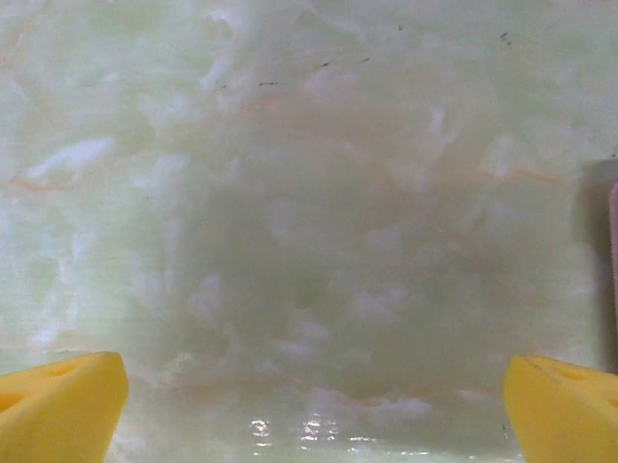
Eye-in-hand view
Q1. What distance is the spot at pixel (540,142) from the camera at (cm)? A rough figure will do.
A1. around 10 centimeters

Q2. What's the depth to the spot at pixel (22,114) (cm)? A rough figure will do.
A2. around 12 centimeters

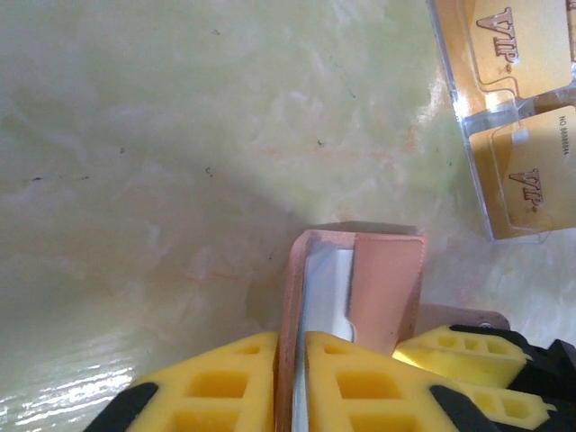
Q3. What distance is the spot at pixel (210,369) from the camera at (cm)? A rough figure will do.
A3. around 7 centimeters

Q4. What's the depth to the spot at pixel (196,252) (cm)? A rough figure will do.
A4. around 13 centimeters

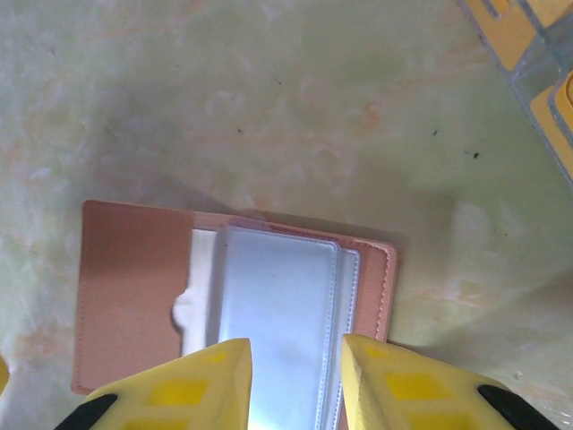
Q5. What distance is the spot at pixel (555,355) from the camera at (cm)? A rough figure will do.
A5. around 12 centimeters

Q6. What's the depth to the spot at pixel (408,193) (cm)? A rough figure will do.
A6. around 14 centimeters

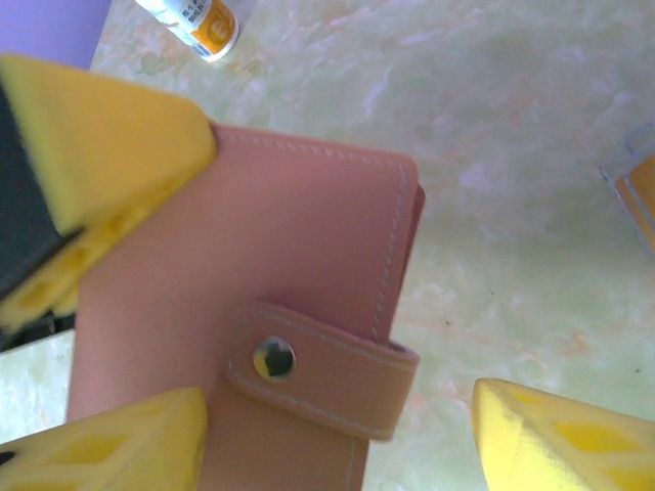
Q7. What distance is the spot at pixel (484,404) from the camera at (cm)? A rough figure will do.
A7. around 9 centimeters

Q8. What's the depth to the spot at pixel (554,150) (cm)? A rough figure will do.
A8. around 23 centimeters

